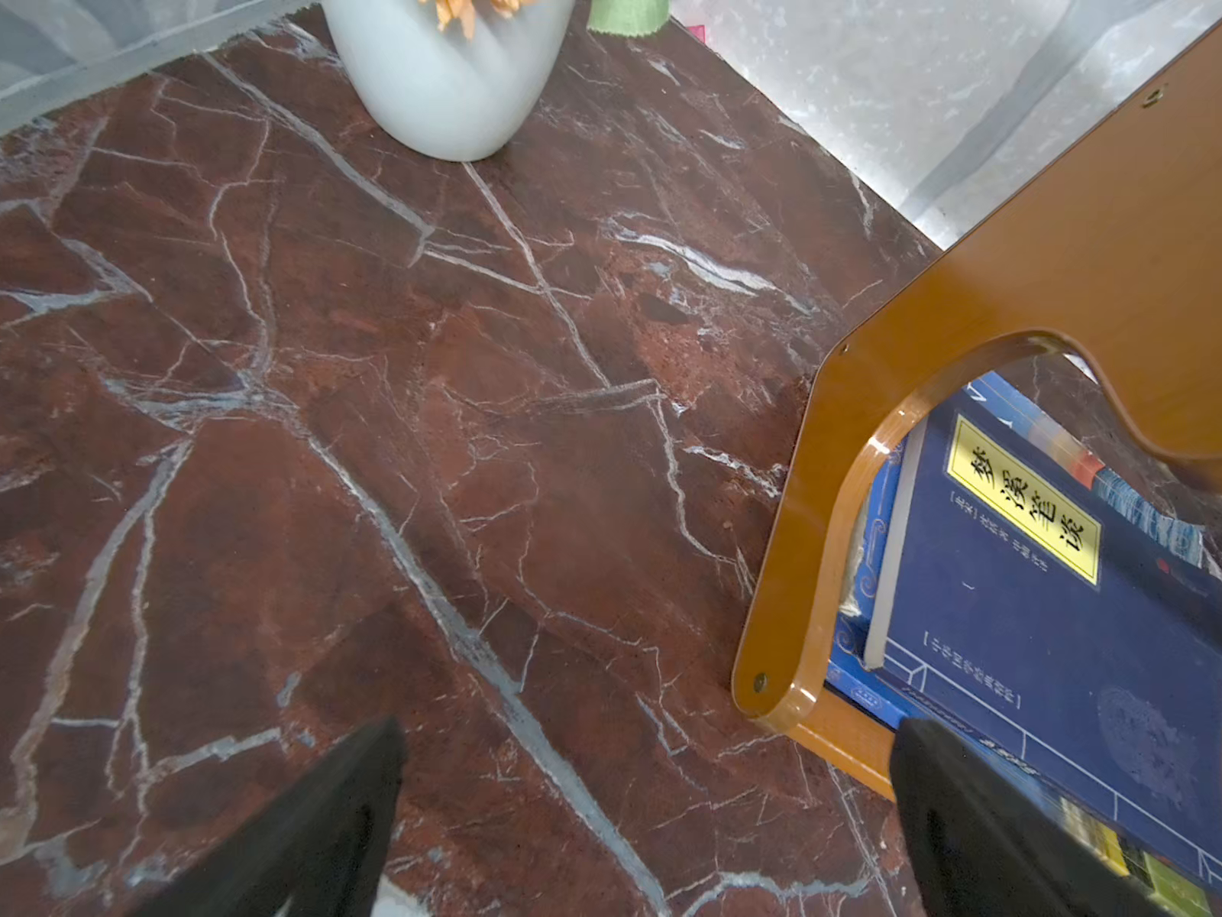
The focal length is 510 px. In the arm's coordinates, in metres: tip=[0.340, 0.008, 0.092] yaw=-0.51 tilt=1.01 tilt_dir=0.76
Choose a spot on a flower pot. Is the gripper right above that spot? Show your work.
Flower pot: pixel (447, 93)
Where the gripper would land: (538, 743)
Gap right in the picture ≈ -0.065 m
Gap up in the picture ≈ 0.209 m
Picture right, in the arm's axes = (cos(yaw), sin(yaw)) = (cos(-0.51), sin(-0.51)) = (0.873, -0.488)
Picture up, in the arm's axes = (-sin(yaw), cos(yaw)) = (0.488, 0.873)
Move = gap right × picture right + gap up × picture up = -0.065 × (0.873, -0.488) + 0.209 × (0.488, 0.873) = (0.045, 0.214) m
New position = tip + move = (0.340, 0.008) + (0.045, 0.214) = (0.385, 0.222) m
Length of the move = √(0.045² + 0.214²) = 0.219 m
Lined up (within 0.02 m)? 0.219 ≥ 0.02, so no
